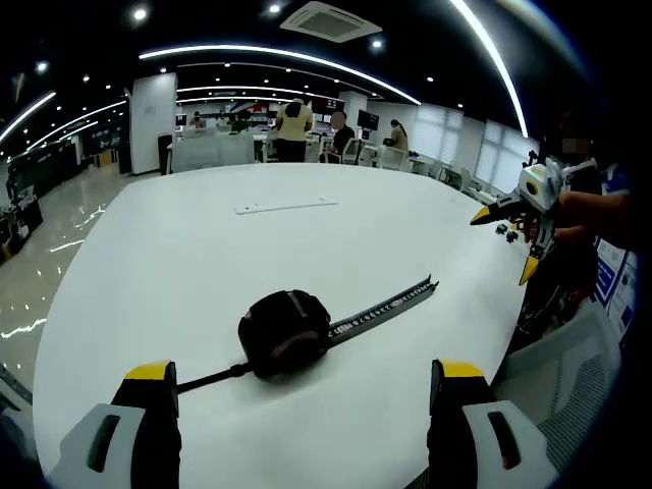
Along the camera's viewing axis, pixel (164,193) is 579 millimetres out.
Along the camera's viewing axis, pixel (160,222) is 420 millimetres out.
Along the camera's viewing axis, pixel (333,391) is 190 millimetres out.
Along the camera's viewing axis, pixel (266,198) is 592 millimetres out.
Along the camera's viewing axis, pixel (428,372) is 211 millimetres out.
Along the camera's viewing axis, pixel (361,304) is 299 millimetres out.
